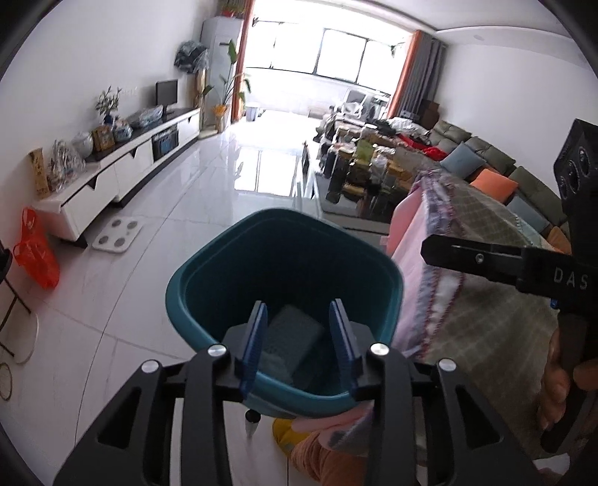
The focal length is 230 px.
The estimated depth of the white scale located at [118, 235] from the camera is 1.00 m.
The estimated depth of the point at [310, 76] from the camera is 3.56 m.
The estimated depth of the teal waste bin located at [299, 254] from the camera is 0.29 m.
